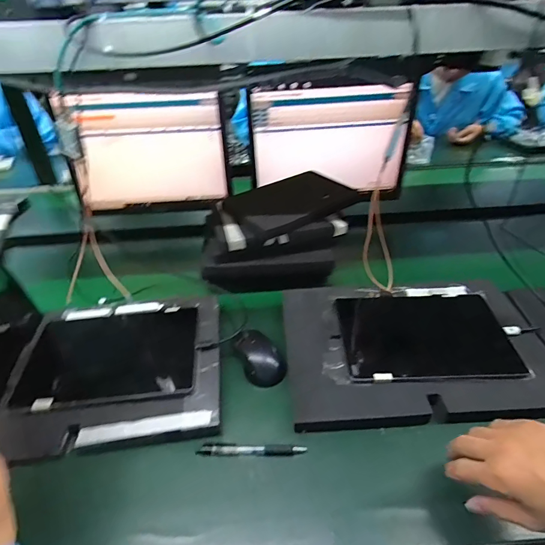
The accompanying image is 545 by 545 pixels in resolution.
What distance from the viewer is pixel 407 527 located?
0.433 metres

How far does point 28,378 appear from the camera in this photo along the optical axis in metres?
0.652

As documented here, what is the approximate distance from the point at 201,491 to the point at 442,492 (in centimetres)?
28.7

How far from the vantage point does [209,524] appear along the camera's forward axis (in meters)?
0.428

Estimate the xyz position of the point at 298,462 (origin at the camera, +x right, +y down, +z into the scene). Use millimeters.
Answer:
(32, 238, 476)

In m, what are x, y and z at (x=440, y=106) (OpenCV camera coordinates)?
(0.637, -0.630, 1.443)

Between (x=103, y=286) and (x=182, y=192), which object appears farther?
(x=182, y=192)

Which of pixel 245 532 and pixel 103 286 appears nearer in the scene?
pixel 245 532

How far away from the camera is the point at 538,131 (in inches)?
48.64

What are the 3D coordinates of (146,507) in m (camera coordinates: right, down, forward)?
(-0.148, 0.276, 0.447)

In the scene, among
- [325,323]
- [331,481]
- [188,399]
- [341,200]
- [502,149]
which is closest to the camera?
[331,481]

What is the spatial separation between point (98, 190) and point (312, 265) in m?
0.534

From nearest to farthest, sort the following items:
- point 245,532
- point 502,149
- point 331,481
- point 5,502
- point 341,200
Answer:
point 5,502 < point 245,532 < point 331,481 < point 341,200 < point 502,149

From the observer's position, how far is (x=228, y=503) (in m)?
0.442

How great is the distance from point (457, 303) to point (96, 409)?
605 mm

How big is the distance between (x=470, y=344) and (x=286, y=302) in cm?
33.8

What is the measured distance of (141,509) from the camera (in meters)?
0.445

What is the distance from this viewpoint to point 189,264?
2.638ft

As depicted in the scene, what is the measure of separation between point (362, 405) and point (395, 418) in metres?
0.045

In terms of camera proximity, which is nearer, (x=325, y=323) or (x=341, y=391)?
(x=341, y=391)

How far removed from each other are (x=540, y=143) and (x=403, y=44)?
108.2 cm

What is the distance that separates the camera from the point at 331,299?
26.06 inches

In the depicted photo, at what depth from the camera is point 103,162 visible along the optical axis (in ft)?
2.772
